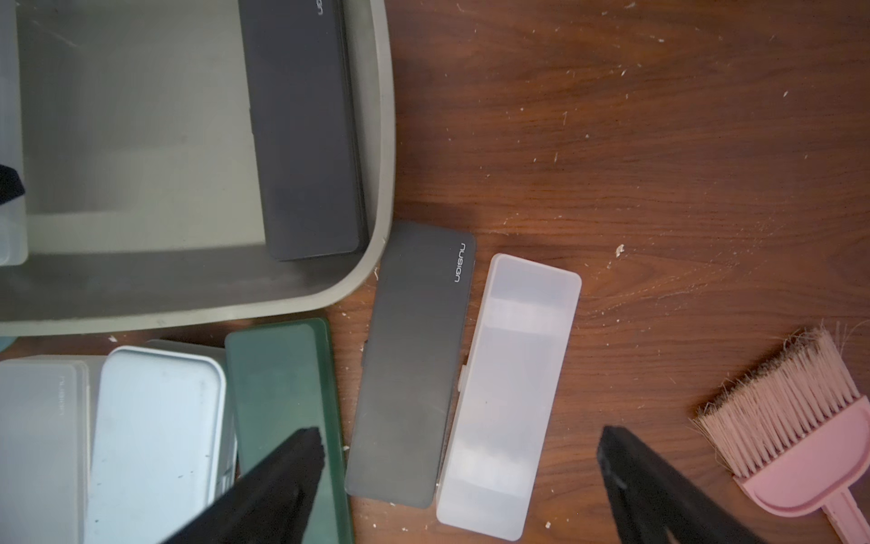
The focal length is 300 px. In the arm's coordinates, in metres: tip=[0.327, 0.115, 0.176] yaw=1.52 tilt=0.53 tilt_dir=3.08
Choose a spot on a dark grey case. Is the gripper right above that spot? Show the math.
Dark grey case: at (414, 368)
Where the gripper would land: (446, 357)
Offset right in the image ≈ -0.025 m
Offset up in the image ≈ -0.007 m
Image right, in the arm's axes = (cos(yaw), sin(yaw)) = (cos(1.52), sin(1.52)) = (0.051, 0.999)
Image up, in the arm's axes = (-sin(yaw), cos(yaw)) = (-0.999, 0.051)
Move = offset right × image right + offset up × image up = -0.025 × (0.051, 0.999) + (-0.007) × (-0.999, 0.051) = (0.006, -0.025) m
New position = tip + move = (0.327, 0.115) + (0.006, -0.025) = (0.333, 0.090) m
Length of the move = √(0.006² + (-0.025)²) = 0.026 m
Lined up (within 0.02 m)? 0.026 ≥ 0.02, so no
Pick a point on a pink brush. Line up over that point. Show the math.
Pink brush: at (790, 424)
Where the gripper would land: (446, 357)
Offset right in the image ≈ 0.279 m
Offset up in the image ≈ -0.054 m
Image right, in the arm's axes = (cos(yaw), sin(yaw)) = (cos(1.52), sin(1.52)) = (0.051, 0.999)
Image up, in the arm's axes = (-sin(yaw), cos(yaw)) = (-0.999, 0.051)
Move = offset right × image right + offset up × image up = 0.279 × (0.051, 0.999) + (-0.054) × (-0.999, 0.051) = (0.068, 0.276) m
New position = tip + move = (0.327, 0.115) + (0.068, 0.276) = (0.395, 0.391) m
Length of the move = √(0.068² + 0.276²) = 0.284 m
Lined up before moving (within 0.02 m)? 0.284 ≥ 0.02, so no
